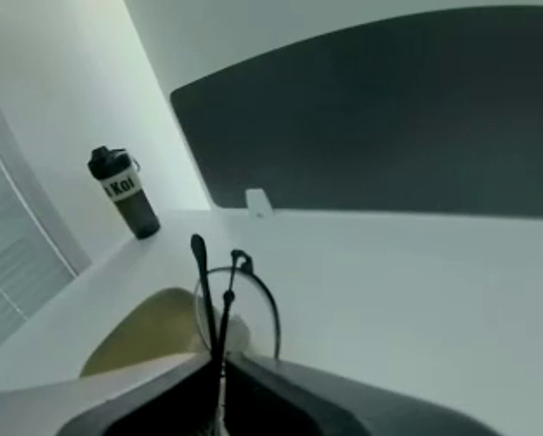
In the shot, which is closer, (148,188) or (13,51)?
(13,51)

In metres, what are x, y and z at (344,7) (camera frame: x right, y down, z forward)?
(0.138, -0.356, 0.385)

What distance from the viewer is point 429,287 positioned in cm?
26.4

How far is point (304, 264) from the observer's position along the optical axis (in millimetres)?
345

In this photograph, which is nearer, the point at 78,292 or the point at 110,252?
the point at 78,292

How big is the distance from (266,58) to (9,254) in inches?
23.52

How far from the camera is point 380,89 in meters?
0.286

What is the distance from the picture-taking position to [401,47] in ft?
0.821

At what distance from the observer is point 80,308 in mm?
373

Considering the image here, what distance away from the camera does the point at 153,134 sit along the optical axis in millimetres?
625

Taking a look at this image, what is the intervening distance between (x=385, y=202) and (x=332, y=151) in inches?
4.12

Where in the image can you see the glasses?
(226, 287)

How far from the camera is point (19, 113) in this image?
362 millimetres

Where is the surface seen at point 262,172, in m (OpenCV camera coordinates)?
(-0.013, -0.074, 0.427)

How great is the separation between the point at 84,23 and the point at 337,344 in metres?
0.790

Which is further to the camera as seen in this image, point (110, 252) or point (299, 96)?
point (110, 252)

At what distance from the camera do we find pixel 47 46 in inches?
15.03

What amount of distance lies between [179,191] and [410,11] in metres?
0.662
